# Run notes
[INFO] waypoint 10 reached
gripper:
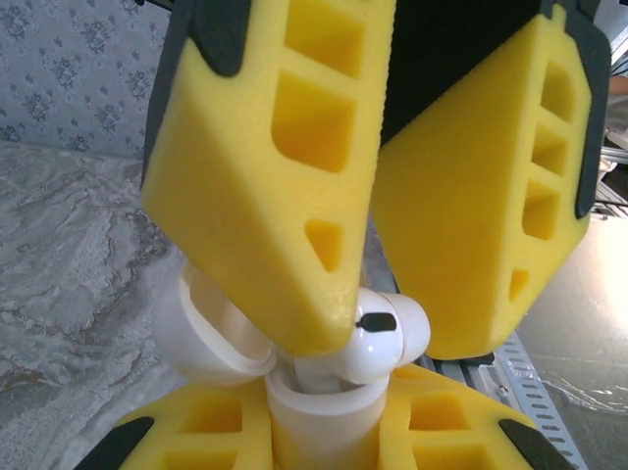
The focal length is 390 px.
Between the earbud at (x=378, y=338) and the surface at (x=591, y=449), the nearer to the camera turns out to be the earbud at (x=378, y=338).
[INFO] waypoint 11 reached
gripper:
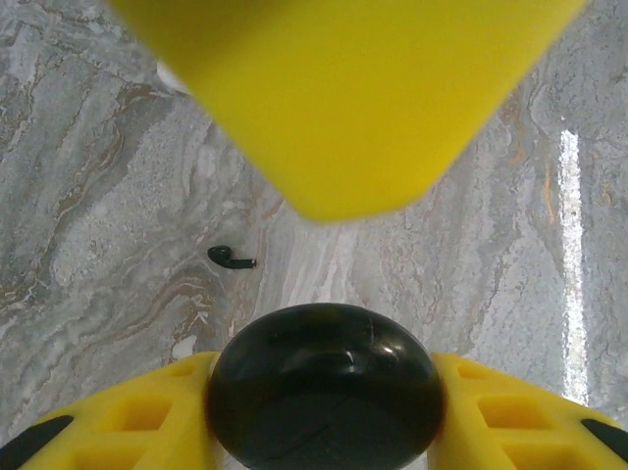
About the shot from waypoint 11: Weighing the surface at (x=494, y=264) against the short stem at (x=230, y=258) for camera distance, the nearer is the surface at (x=494, y=264).
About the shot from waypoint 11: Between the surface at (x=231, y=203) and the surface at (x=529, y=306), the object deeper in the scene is the surface at (x=231, y=203).
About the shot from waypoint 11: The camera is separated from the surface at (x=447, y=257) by 23cm.
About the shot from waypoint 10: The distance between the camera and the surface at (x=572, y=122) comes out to 7cm.
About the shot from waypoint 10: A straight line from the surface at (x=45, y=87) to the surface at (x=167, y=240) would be 36cm long.
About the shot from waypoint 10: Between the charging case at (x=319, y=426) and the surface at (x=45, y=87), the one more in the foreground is the charging case at (x=319, y=426).
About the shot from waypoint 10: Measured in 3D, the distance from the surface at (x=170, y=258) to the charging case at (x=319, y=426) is 44cm.
